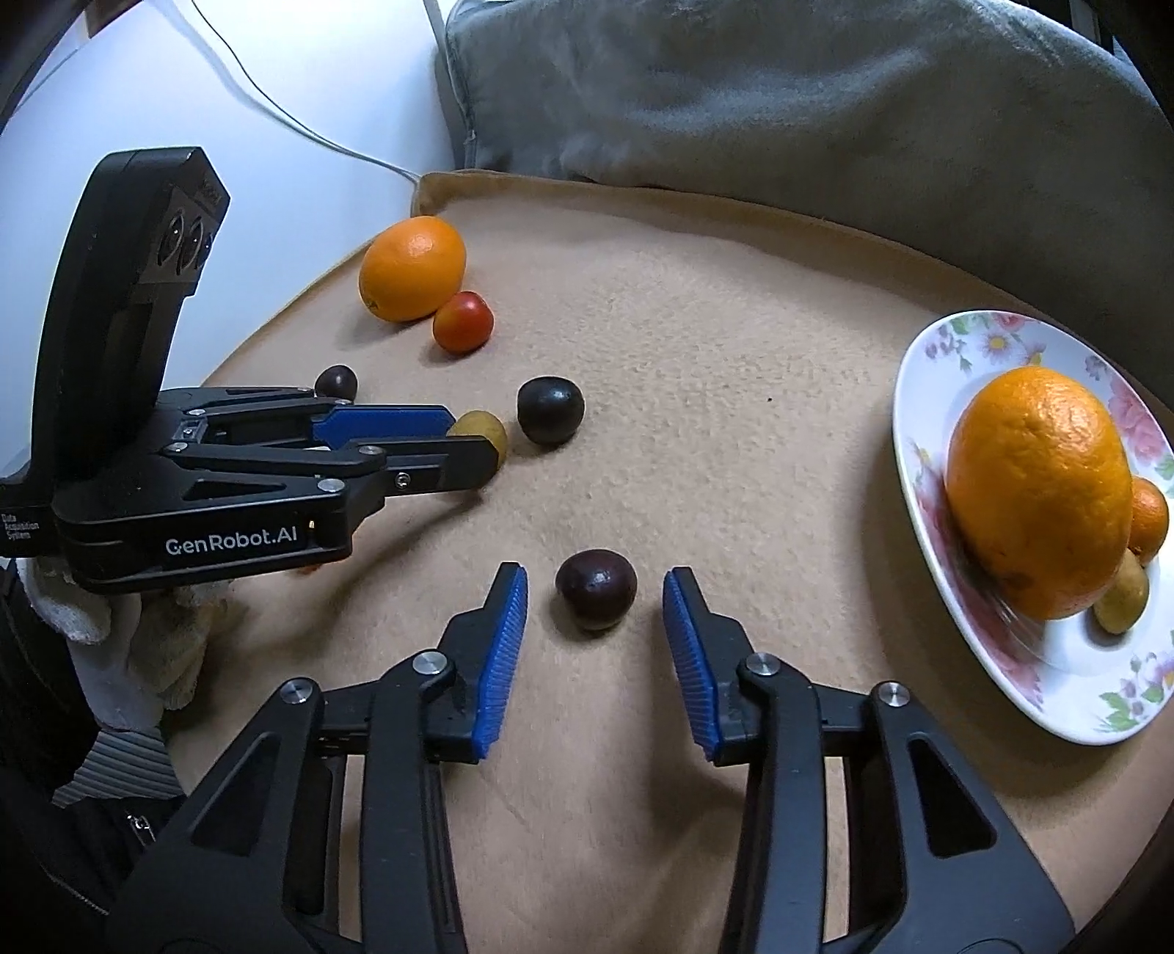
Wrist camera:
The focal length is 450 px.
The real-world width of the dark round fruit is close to 22 millimeters.
